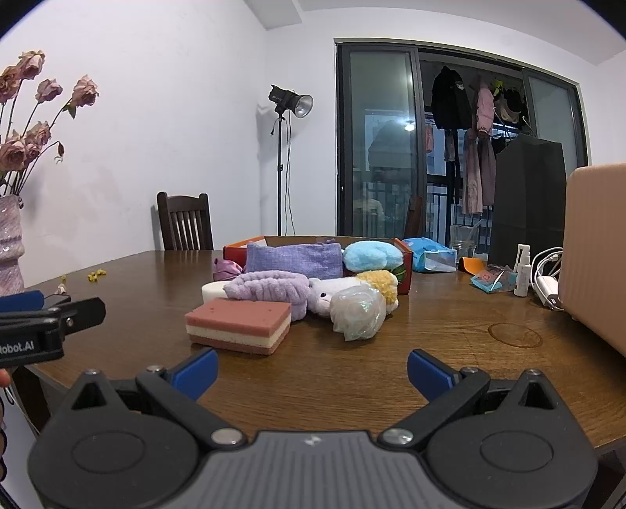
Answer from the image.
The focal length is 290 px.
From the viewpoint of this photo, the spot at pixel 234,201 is 1.8m away.
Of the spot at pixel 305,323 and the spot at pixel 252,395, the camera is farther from the spot at pixel 305,323.
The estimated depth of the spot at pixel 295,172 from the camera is 2.1m.
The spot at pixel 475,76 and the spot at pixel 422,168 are 1.5m apart.
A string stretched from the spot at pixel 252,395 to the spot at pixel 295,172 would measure 2.1m.
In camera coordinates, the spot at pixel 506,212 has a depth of 0.6m.
